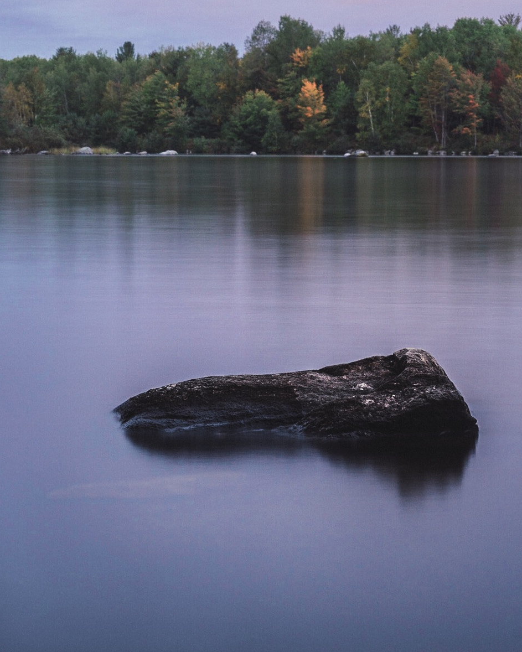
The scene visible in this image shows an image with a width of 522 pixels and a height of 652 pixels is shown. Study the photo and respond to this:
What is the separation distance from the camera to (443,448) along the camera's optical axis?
5.21 m

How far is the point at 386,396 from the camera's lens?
5.46m

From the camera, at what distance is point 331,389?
565 centimetres

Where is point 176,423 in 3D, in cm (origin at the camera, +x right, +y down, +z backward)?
(-44, 51, -549)

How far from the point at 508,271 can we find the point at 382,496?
8.06 metres

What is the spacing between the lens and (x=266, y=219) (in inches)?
780

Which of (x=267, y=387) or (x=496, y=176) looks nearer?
(x=267, y=387)

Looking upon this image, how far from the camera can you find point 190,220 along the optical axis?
63.9ft

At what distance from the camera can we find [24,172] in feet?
158

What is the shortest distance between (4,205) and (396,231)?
10.8 metres

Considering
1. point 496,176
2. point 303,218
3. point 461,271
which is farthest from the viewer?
point 496,176

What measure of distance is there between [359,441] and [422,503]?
3.08 ft

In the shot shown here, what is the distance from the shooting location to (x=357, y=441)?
17.4 ft

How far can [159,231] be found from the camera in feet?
56.5

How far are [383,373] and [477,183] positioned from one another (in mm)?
33353

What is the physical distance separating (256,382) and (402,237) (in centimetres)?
1093

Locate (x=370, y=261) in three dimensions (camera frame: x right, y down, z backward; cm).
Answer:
(133, -79, -1289)

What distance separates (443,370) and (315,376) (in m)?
0.68

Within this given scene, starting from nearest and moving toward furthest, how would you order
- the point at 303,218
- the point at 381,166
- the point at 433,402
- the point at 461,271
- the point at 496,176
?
the point at 433,402 < the point at 461,271 < the point at 303,218 < the point at 496,176 < the point at 381,166

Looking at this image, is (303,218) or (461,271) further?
(303,218)

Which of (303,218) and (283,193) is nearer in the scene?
(303,218)

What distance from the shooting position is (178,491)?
14.7ft

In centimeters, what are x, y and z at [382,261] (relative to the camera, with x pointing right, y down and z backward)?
(148, -79, -1289)
